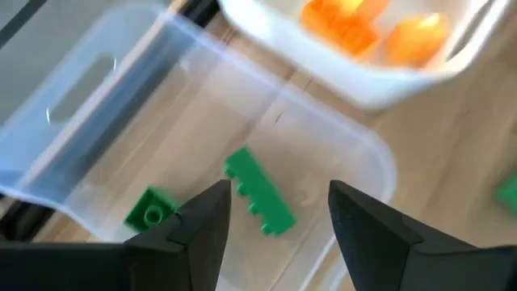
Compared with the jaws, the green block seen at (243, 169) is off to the left.
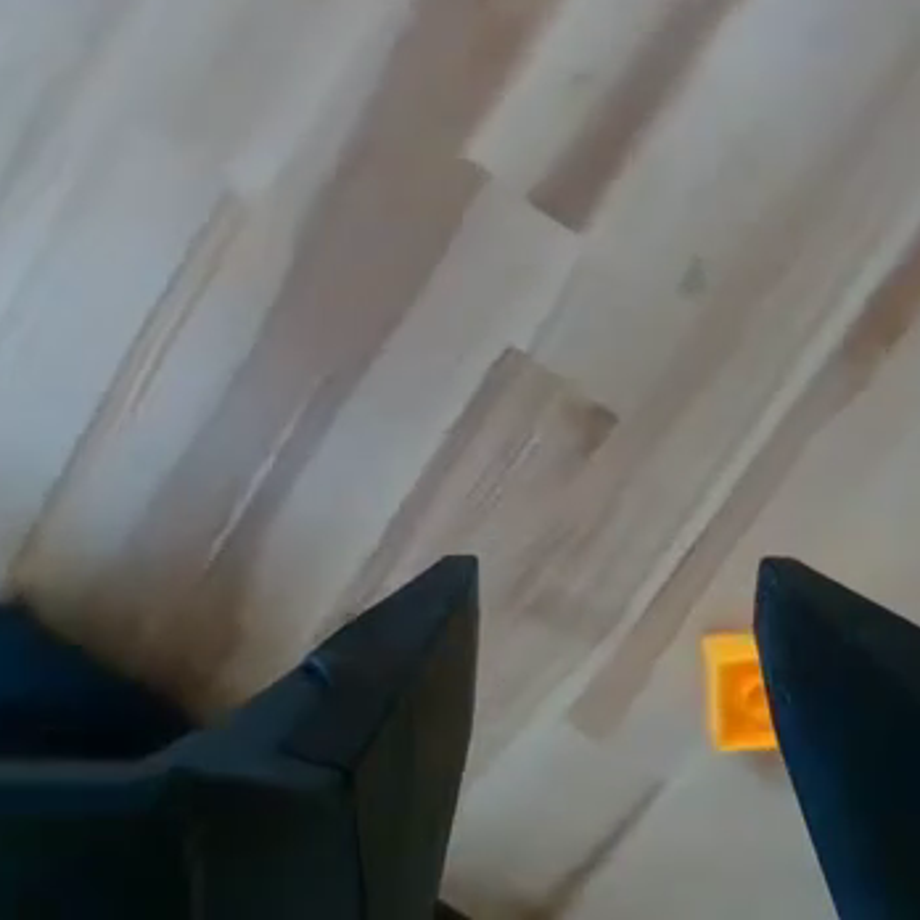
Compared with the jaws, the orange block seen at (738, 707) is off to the right.
